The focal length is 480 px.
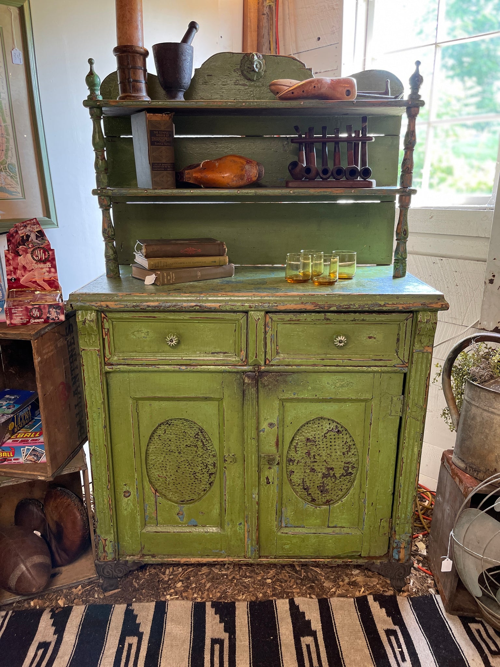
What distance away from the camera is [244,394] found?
1769 mm

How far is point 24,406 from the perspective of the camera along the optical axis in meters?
1.92

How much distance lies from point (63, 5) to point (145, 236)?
1071 mm

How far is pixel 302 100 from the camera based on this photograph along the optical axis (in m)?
1.76

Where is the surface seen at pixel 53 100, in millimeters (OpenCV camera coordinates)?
(-887, -1053, 2148)

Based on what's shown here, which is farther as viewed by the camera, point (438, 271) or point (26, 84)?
point (438, 271)

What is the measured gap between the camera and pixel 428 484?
258 centimetres

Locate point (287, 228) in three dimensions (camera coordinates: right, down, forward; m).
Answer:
(0.17, -0.48, 2.20)

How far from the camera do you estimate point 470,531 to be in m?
1.65

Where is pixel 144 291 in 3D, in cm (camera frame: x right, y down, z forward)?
(-37, -15, 168)

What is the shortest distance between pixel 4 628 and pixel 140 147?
6.22 ft

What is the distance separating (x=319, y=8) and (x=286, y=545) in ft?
8.51

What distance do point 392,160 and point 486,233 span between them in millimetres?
547

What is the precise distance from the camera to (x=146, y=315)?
168 cm

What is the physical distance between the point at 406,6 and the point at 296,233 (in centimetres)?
132

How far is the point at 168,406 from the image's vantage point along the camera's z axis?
180 cm

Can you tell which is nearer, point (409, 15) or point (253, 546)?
point (253, 546)

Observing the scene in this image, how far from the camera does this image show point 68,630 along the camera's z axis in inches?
69.1

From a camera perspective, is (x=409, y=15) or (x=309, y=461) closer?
(x=309, y=461)

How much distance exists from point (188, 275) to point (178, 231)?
0.44 m

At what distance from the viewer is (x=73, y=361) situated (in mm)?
1965
